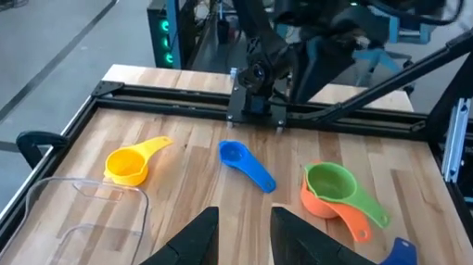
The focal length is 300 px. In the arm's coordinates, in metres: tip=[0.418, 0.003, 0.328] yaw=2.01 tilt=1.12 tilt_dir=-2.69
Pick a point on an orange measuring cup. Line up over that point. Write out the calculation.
Orange measuring cup: at (326, 209)
Going straight down, the gripper lands: below the picture
Gap right in the picture ≈ 0.153 m
Gap up in the picture ≈ 0.227 m
Picture right, in the arm's axes = (cos(yaw), sin(yaw)) = (cos(2.01), sin(2.01)) = (-0.425, 0.905)
Picture up, in the arm's axes = (-sin(yaw), cos(yaw)) = (-0.905, -0.425)
Move = gap right × picture right + gap up × picture up = 0.153 × (-0.425, 0.905) + 0.227 × (-0.905, -0.425) = (-0.270, 0.042) m
Target = tip + move = (0.418, 0.003) + (-0.270, 0.042) = (0.148, 0.045) m
Distance to move = √((-0.270)² + 0.042²) = 0.273 m
Lined up to begin with (within 0.02 m)? 0.273 ≥ 0.02, so no
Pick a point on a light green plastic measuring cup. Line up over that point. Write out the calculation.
Light green plastic measuring cup: at (333, 184)
Going straight down, the gripper lands: below the picture
Gap right in the picture ≈ 0.178 m
Gap up in the picture ≈ 0.282 m
Picture right, in the arm's axes = (cos(yaw), sin(yaw)) = (cos(2.01), sin(2.01)) = (-0.425, 0.905)
Picture up, in the arm's axes = (-sin(yaw), cos(yaw)) = (-0.905, -0.425)
Move = gap right × picture right + gap up × picture up = 0.178 × (-0.425, 0.905) + 0.282 × (-0.905, -0.425) = (-0.331, 0.041) m
Target = tip + move = (0.418, 0.003) + (-0.331, 0.041) = (0.087, 0.044) m
Distance to move = √((-0.331)² + 0.041²) = 0.334 m
Lined up to begin with (within 0.02 m)? 0.334 ≥ 0.02, so no
